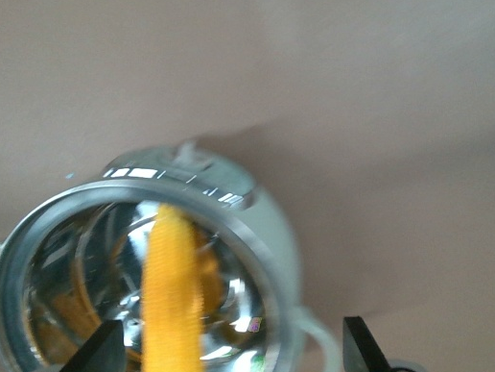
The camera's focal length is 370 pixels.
### gripper to the pot at [259, 244]: go left or go right?
right

### Where is the corn at [172, 310] left-right relative to the gripper fingers, and how far, in m?
left 0.059 m

### tcp to the corn at [172, 310] along the approach axis, how far
Use m.
0.130 m

### Robot, how far up or down in your own frame do you need to shift to line up with the pot at [259, 244], in m?
up 0.011 m

